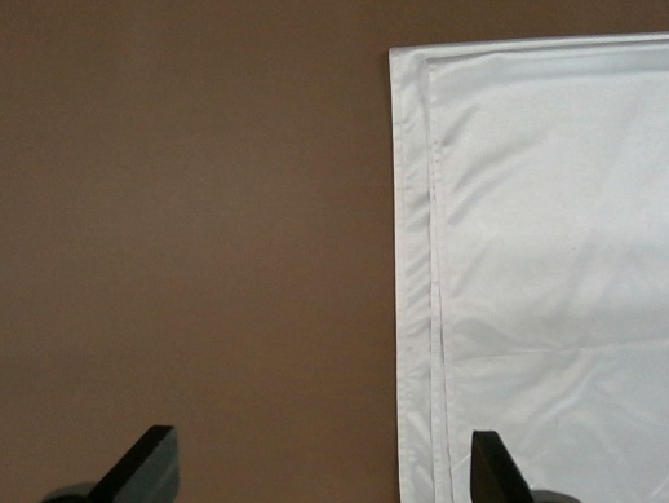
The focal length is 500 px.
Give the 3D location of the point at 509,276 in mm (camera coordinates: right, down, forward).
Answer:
(209, 29, 587)

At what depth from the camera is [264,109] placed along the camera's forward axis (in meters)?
0.600

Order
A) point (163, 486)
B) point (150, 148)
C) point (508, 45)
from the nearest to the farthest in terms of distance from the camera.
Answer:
point (163, 486) → point (508, 45) → point (150, 148)

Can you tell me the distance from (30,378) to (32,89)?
0.354 meters

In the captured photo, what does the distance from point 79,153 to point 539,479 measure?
2.256 feet

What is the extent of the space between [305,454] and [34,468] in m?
0.347

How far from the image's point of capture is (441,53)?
57.7cm

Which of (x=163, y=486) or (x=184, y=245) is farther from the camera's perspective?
(x=184, y=245)

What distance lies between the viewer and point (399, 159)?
59.0 centimetres

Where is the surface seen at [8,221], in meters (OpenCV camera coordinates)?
(-0.399, -0.036, 0.628)

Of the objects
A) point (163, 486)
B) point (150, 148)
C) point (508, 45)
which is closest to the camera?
point (163, 486)

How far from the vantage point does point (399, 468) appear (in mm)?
609

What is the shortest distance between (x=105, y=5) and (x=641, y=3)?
62.5 centimetres

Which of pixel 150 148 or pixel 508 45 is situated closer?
pixel 508 45

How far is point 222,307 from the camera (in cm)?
61.5

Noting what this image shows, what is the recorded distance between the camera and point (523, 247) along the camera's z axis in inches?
23.02

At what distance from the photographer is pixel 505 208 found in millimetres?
584

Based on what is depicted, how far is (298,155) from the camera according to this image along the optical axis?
59.9 centimetres

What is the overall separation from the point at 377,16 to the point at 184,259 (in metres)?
0.368

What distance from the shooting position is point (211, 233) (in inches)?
24.07

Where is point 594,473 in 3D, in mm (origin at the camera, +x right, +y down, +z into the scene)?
(320, 274, 592)

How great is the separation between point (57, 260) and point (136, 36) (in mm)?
286

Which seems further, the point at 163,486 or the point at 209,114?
the point at 209,114
